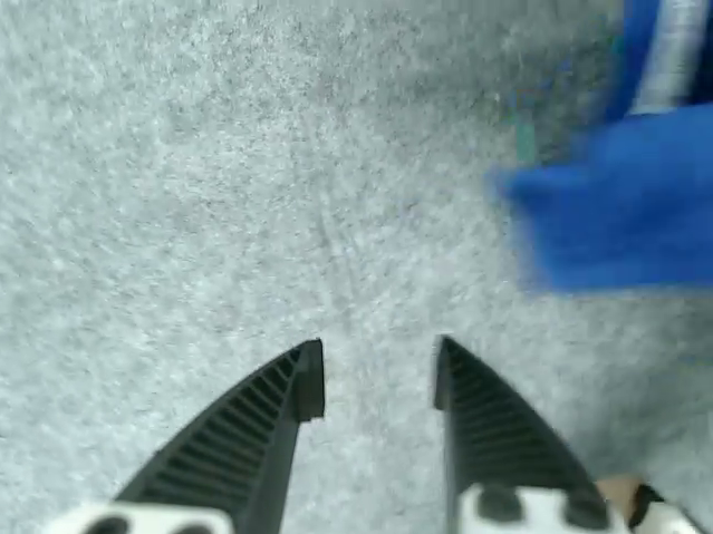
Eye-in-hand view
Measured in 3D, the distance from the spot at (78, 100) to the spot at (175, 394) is 15cm.
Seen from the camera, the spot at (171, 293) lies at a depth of 26cm.
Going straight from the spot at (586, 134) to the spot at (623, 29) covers 4cm.
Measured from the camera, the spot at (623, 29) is 20cm away.
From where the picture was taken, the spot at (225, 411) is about 10cm away.
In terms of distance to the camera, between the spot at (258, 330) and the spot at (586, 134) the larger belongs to the spot at (258, 330).
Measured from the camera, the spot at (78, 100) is 24cm away.
